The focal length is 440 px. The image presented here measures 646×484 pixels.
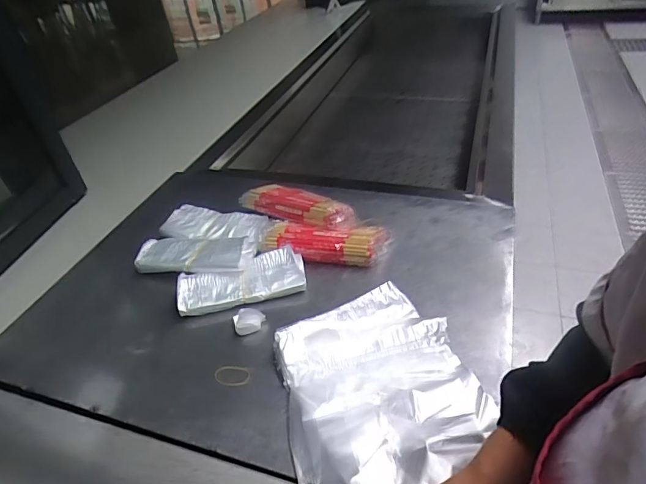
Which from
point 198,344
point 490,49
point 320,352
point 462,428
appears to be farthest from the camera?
point 490,49

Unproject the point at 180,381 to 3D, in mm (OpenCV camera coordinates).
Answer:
(-201, 197, 615)

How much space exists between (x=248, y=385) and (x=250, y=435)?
73mm

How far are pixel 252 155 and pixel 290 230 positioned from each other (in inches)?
23.92

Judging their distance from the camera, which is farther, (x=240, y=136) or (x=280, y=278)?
(x=240, y=136)

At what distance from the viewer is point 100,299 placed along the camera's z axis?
0.78m

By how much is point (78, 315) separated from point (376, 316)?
0.52 m

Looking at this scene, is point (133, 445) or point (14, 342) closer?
point (133, 445)

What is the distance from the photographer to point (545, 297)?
1.86 meters

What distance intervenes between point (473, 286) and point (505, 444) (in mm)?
352

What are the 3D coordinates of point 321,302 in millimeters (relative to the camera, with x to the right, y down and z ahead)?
(-3, 101, 727)

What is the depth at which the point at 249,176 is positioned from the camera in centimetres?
103.4

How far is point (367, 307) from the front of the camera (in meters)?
0.66

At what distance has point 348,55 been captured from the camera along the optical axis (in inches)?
91.39

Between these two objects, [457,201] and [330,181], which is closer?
[457,201]

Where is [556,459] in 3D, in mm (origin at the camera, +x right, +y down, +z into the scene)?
(132, 123, 246)

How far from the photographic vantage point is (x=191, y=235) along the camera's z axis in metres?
0.85

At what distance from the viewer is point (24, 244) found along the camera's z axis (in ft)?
2.93

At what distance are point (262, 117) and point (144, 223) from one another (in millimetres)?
613

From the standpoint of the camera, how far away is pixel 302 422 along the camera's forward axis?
54.5 cm

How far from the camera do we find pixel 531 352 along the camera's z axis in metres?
1.71

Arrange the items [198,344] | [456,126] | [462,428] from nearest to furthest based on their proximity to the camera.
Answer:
[462,428] → [198,344] → [456,126]

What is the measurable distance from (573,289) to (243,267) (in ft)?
6.24
